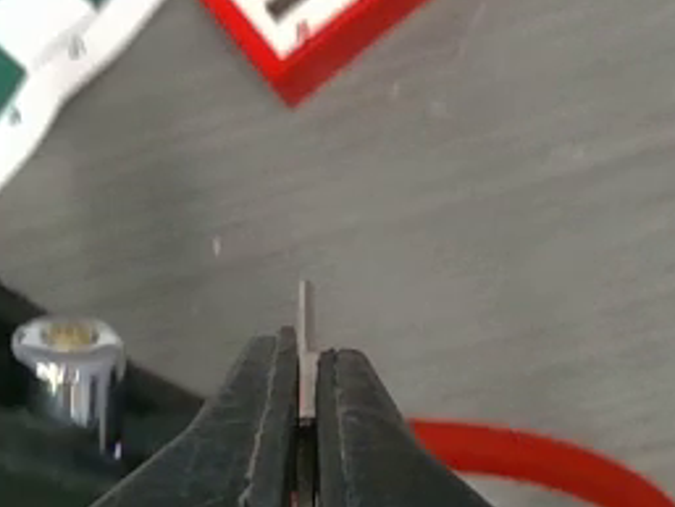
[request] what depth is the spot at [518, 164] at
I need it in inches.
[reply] 16.0
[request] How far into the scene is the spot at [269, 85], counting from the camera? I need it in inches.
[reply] 16.9
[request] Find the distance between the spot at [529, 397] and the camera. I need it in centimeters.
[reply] 38.7
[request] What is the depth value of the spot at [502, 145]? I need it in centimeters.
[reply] 40.8
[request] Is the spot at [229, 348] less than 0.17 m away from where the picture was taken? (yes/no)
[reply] no
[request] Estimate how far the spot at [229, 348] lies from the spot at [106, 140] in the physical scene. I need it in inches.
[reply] 3.8
